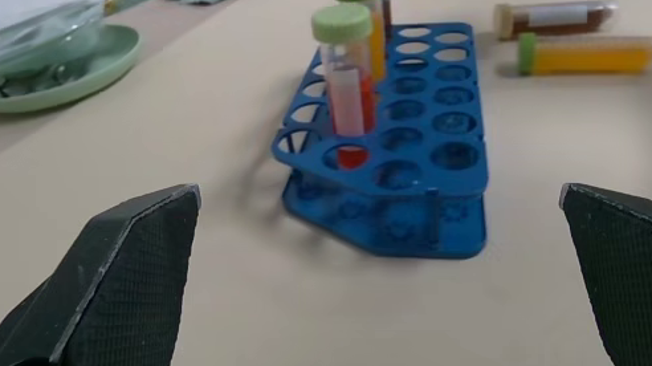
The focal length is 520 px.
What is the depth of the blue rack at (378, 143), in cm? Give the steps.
Actual size: about 12.5 cm
Edges: (272, 149), (482, 139)
Apparent size = sqrt((482 - 272)^2 + (149 - 139)^2) = 210 px
Distance = focal length * actual size / apparent size = 520 * 12.5 / 210 = 31.0 cm
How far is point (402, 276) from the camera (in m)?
0.278
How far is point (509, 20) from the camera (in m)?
0.496
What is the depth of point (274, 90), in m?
0.484
